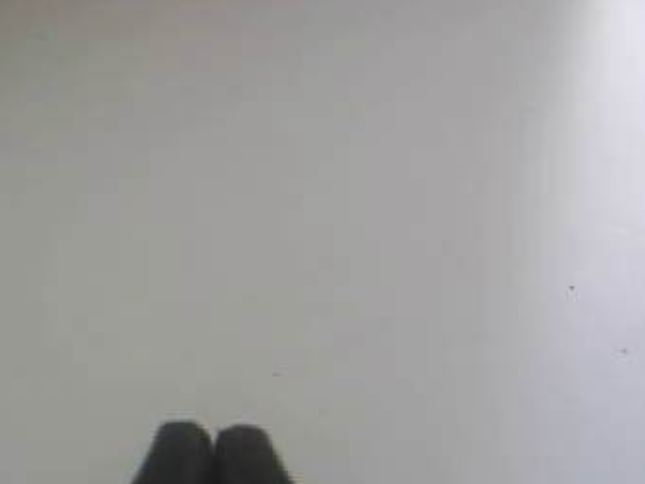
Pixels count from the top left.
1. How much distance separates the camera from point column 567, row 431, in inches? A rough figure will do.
13 in
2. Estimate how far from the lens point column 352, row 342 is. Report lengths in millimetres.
378 mm
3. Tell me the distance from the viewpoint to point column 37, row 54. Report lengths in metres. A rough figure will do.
0.62 m
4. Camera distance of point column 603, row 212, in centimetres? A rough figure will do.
46 cm
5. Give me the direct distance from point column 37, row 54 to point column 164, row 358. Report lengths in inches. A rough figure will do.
13 in
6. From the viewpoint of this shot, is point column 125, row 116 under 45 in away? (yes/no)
Yes
